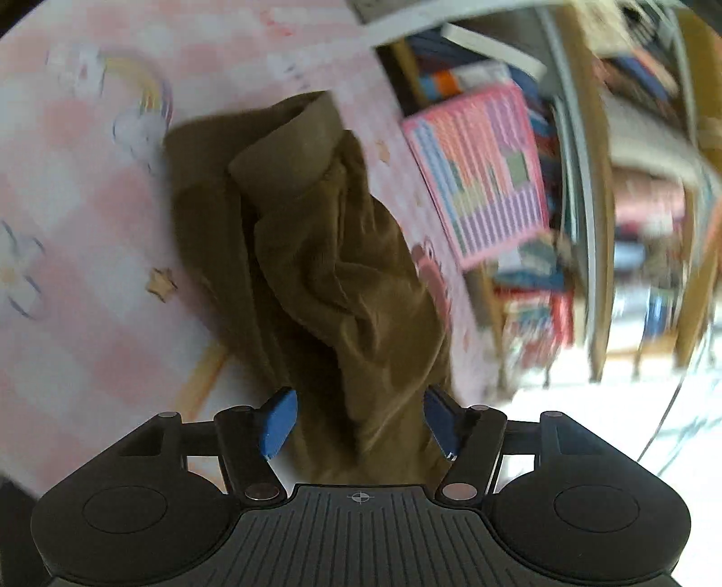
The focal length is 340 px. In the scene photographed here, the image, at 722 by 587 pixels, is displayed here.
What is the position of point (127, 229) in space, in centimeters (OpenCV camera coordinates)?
(-11.8, -4.1, 13.6)

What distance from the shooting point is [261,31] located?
9.15 inches

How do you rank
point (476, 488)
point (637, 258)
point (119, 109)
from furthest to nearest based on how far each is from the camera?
point (637, 258)
point (119, 109)
point (476, 488)

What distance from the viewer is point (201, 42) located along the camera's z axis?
173 mm

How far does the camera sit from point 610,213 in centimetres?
47.4

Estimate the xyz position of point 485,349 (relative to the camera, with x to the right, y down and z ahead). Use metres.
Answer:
(0.320, 0.099, 0.835)

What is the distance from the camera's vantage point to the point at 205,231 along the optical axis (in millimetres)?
169

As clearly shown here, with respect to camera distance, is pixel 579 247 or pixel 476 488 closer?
pixel 476 488

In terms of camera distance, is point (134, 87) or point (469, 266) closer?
point (134, 87)

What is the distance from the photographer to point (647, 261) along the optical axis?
52.4cm

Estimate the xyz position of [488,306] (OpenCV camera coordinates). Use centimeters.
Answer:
(29.3, -1.2, 74.5)

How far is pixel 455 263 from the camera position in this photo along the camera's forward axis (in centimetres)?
63.1

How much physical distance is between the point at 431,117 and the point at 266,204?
1.271 feet

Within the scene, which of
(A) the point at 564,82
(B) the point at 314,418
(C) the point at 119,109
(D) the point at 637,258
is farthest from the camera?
(D) the point at 637,258

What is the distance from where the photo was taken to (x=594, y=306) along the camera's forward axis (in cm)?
75.8

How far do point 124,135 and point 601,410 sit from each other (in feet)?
3.780

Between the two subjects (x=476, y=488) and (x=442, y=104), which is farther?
(x=442, y=104)

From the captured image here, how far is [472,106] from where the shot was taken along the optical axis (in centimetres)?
43.7

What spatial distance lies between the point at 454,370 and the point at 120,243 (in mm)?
534

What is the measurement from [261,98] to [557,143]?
0.528 metres

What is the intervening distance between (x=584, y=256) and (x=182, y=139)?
2.720 ft

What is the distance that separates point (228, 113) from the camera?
7.84 inches

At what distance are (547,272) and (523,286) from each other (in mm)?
73
